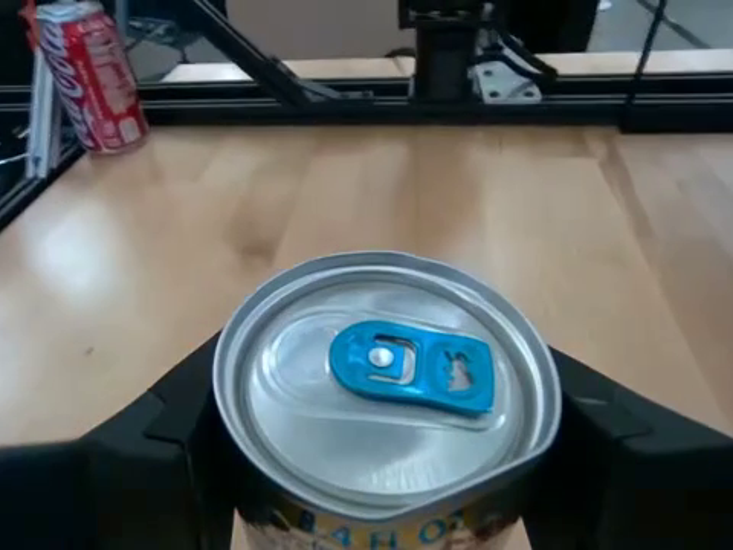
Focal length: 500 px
the point at (x=715, y=252) depth ... 13.1 inches.
range to the point at (x=515, y=104) ... 18.2 inches.
the point at (x=588, y=326) camera range ... 11.3 inches.
depth at the point at (x=249, y=126) ... 19.7 inches.
distance camera to the point at (x=40, y=57) ... 17.4 inches.
